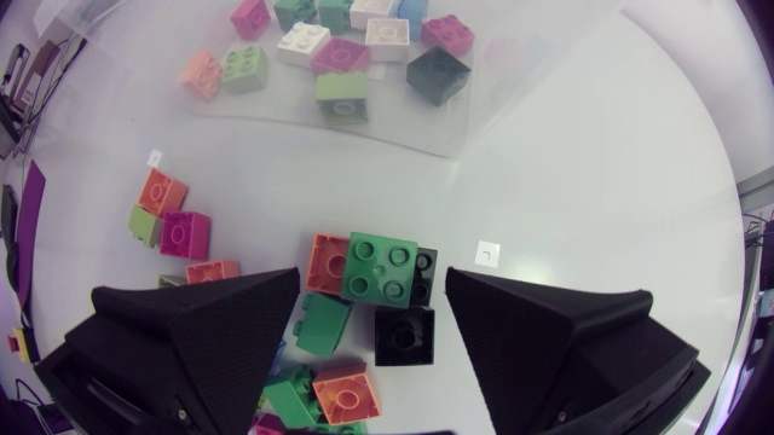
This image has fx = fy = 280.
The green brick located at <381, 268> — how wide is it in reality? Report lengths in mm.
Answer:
31
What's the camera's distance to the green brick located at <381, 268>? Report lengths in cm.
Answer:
12.2
